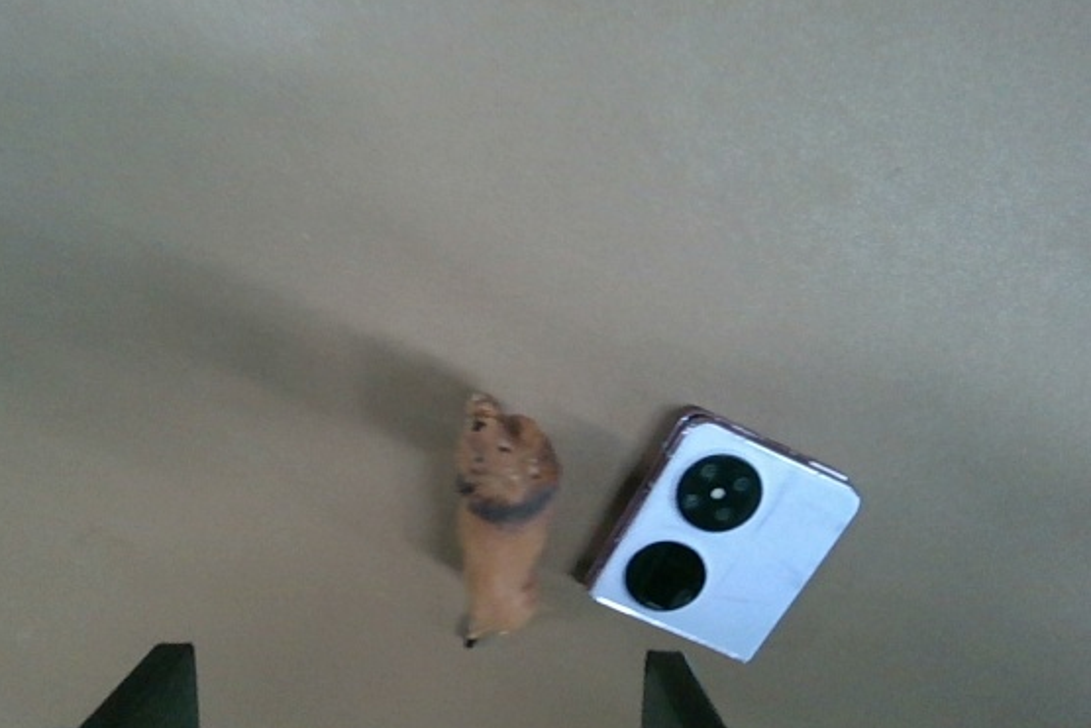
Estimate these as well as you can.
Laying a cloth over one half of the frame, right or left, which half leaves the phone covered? Right
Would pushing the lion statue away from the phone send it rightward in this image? No
